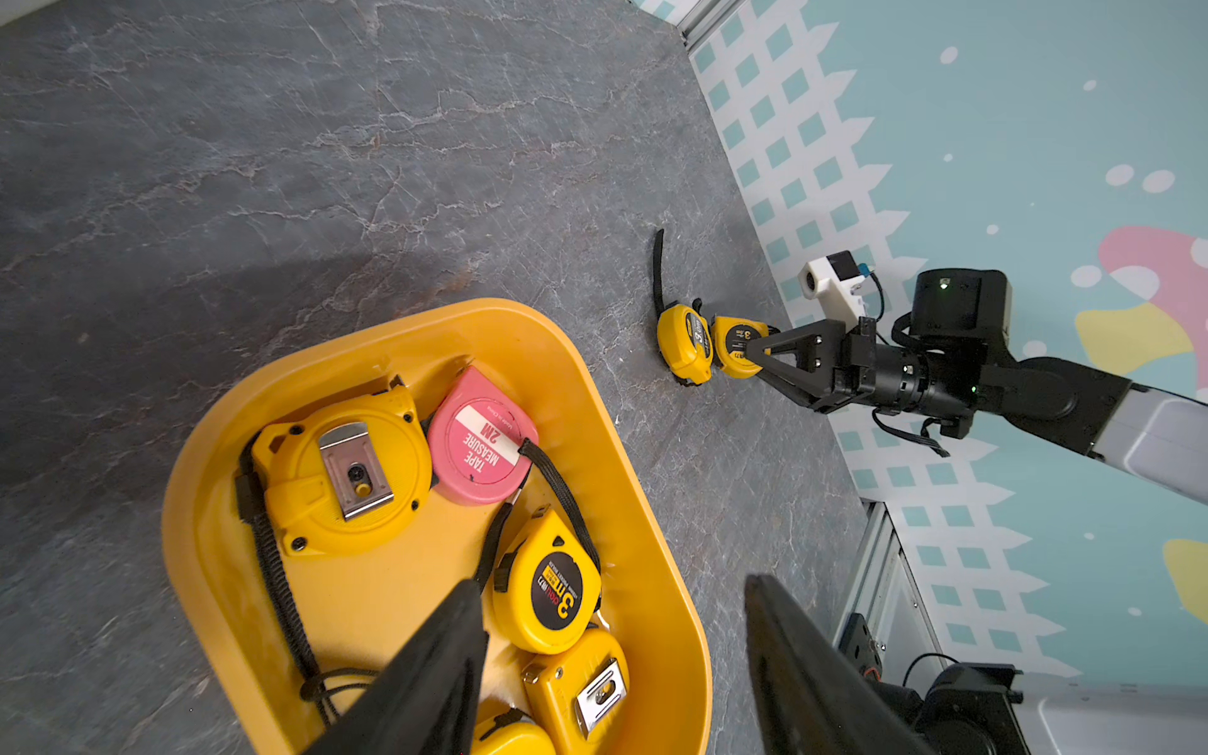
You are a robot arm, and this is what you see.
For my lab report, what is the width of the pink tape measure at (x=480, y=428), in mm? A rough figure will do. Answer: Something like 58 millimeters.
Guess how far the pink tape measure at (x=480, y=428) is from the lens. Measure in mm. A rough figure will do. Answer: About 222 millimeters.
